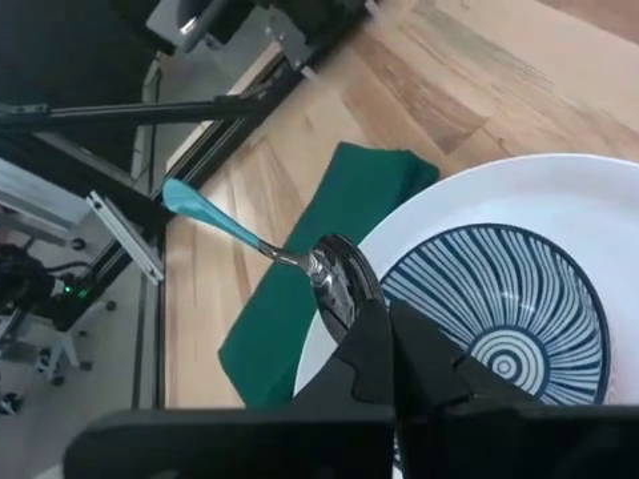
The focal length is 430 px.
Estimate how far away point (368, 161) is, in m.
0.36
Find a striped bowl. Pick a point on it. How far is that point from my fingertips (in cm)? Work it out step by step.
Where the fingertips would meet: pixel (383, 315), depth ≈ 10.9 cm
Striped bowl: pixel (489, 278), depth ≈ 22.4 cm
Forward = object depth - fingertip depth = 22.4 - 10.9 = 11.5 cm
Right of the fingertips ≈ 6.7 cm
Down from the fingertips ≈ 0.1 cm
Total distance = √(forward² + right² + down²) = √(11.5² + 6.7² + 0.1²) = 13.3 cm
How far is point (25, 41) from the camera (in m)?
3.47
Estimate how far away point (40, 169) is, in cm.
54.6
